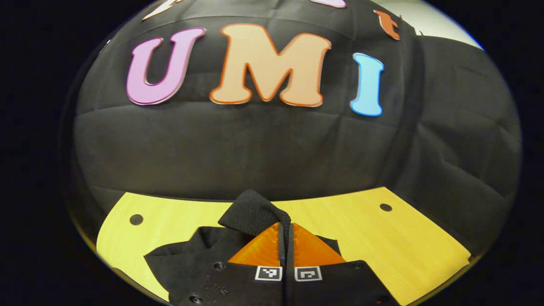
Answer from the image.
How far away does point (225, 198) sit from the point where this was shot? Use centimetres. The camera is 47.7 centimetres from point (225, 198).
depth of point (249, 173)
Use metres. Close to 0.466 metres.
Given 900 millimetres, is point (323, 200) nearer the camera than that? yes
